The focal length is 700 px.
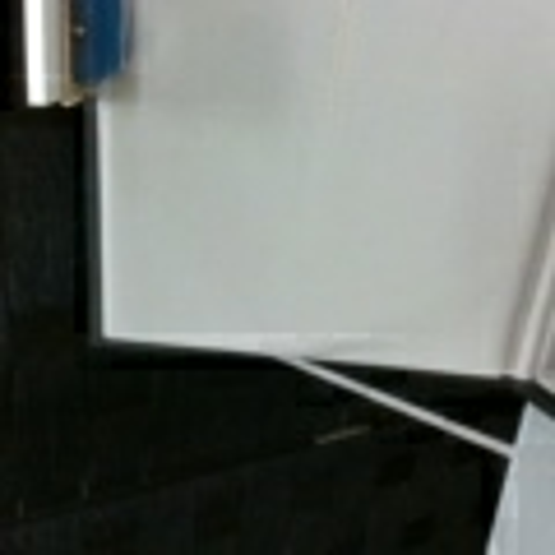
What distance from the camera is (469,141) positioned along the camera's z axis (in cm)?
25.2

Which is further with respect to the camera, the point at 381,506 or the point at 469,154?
the point at 381,506

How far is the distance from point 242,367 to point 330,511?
16.5 centimetres

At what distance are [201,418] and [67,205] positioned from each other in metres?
0.17

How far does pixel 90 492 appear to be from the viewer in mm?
414

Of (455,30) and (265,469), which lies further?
(265,469)

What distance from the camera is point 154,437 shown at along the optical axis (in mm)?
420

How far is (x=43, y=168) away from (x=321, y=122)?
5.23 inches

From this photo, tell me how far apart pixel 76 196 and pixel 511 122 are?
19.1 centimetres

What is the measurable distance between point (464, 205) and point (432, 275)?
0.03 m

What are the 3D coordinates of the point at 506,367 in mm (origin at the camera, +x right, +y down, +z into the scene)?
(85, 28, 289)

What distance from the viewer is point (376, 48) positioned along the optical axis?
23.9 centimetres

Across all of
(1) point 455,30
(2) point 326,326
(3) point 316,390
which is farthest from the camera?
(3) point 316,390

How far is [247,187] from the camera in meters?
0.26

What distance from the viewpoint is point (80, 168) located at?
0.32 m

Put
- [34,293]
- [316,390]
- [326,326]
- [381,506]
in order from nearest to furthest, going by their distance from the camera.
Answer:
1. [326,326]
2. [34,293]
3. [316,390]
4. [381,506]

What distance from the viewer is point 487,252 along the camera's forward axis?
10.56 inches

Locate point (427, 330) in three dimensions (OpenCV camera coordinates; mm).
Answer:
(51, 13, 282)

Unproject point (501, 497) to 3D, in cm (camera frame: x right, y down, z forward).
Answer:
(13.5, 13.2, 47.3)

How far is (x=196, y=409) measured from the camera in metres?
0.43

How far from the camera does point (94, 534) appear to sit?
16.81 inches

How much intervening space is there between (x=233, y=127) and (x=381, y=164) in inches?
2.17
